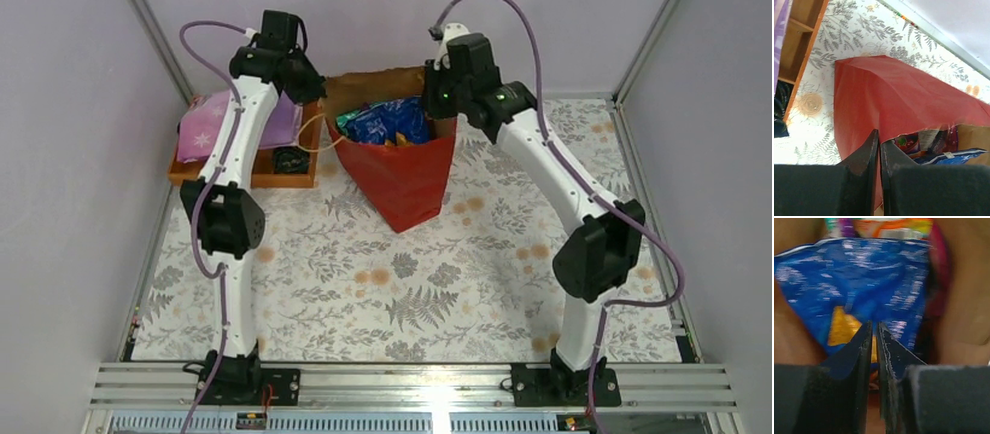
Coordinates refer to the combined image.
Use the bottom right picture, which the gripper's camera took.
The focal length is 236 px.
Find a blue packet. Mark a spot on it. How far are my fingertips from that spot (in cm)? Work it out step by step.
Where the fingertips would meet: at (874, 325), depth ≈ 14.9 cm
Blue packet: at (861, 277), depth ≈ 22.1 cm
Forward = object depth - fingertip depth = 22.1 - 14.9 = 7.2 cm
Right of the fingertips ≈ -1.2 cm
Down from the fingertips ≈ -3.6 cm
Straight-line distance = √(forward² + right² + down²) = √(7.2² + (-1.2)² + (-3.6)²) = 8.1 cm
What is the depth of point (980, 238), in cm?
19.4
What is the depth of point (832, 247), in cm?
22.5
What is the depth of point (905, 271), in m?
0.220
